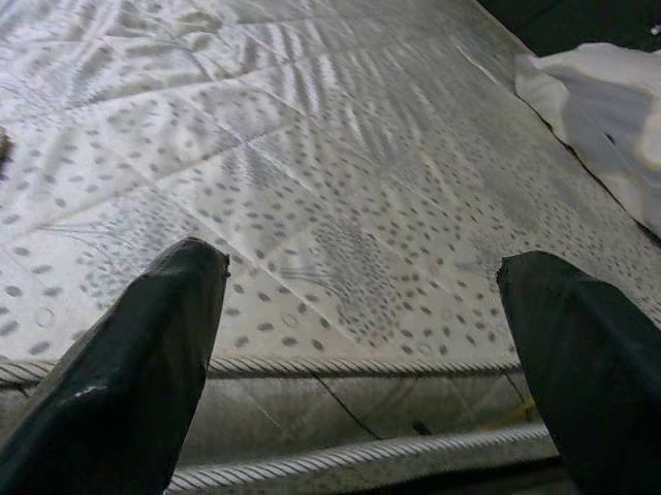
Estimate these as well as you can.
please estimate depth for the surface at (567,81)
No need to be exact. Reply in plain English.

I'd estimate 29 inches.

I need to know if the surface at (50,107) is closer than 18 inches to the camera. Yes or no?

Yes

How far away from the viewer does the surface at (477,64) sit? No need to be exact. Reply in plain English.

Roughly 36 inches.

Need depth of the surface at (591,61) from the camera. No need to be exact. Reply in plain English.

Its depth is about 29 inches.

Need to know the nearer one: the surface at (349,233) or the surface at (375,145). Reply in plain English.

I'd say the surface at (349,233).

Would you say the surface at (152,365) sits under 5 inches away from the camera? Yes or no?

Yes

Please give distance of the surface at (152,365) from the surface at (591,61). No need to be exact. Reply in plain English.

Around 35 inches.

